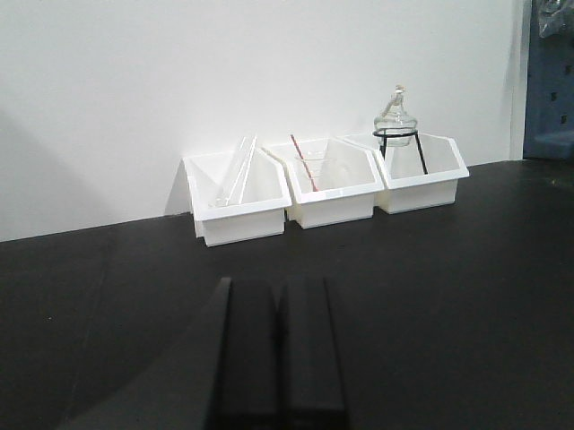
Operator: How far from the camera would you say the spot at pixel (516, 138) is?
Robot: The camera sees the spot at pixel (516, 138) at a depth of 1.036 m.
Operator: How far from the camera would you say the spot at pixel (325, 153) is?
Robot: The camera sees the spot at pixel (325, 153) at a depth of 0.921 m.
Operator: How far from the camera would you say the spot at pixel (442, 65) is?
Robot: The camera sees the spot at pixel (442, 65) at a depth of 0.950 m.
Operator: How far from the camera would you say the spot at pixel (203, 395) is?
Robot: The camera sees the spot at pixel (203, 395) at a depth of 0.069 m.
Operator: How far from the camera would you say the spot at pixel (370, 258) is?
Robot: The camera sees the spot at pixel (370, 258) at a depth of 0.609 m.
